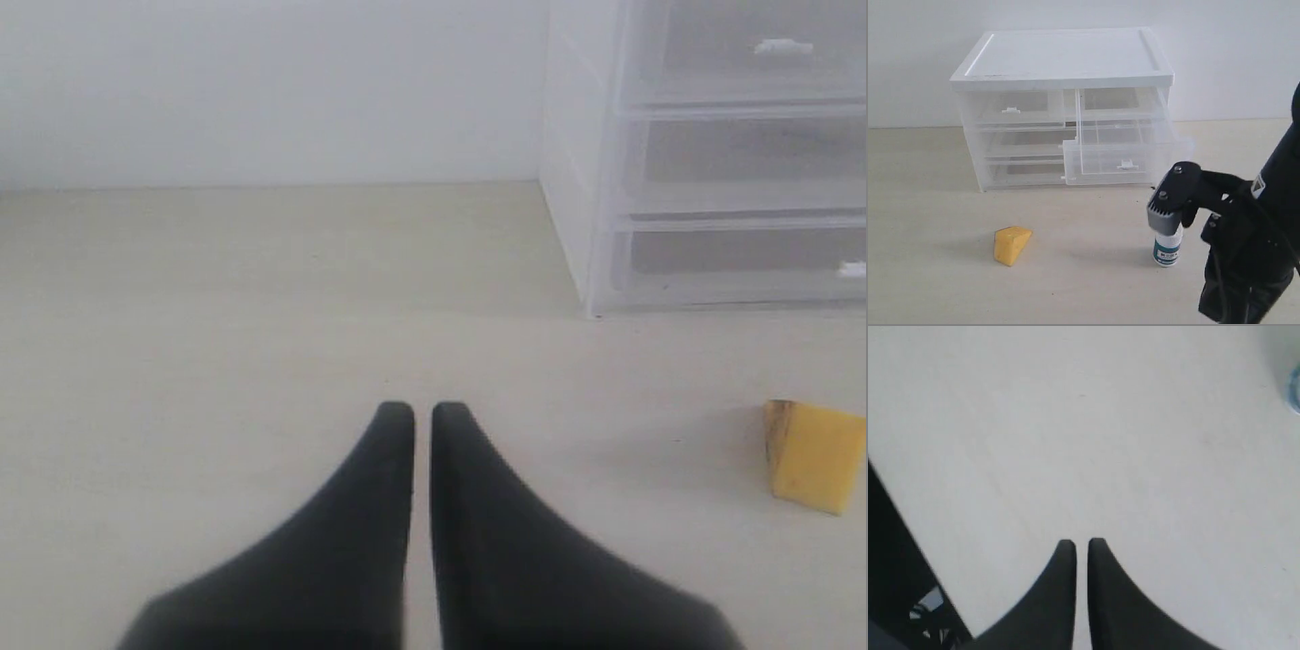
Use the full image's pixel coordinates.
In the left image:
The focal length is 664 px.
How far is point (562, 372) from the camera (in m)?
0.43
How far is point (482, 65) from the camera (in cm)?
62.6
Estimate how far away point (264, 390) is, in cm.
42.2
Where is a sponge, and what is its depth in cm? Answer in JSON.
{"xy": [813, 455], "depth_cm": 32.6}
